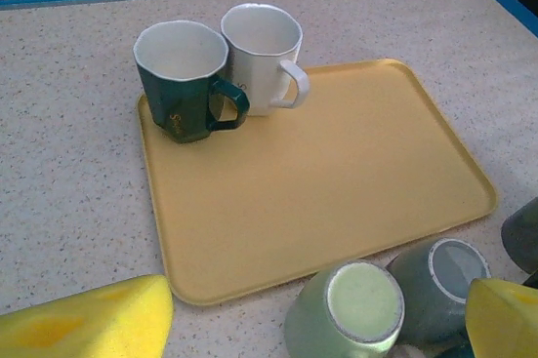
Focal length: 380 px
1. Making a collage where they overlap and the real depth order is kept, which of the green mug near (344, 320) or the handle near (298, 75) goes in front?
the green mug
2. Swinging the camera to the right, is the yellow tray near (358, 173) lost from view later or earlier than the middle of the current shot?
later
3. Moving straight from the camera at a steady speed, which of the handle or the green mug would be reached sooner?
the green mug
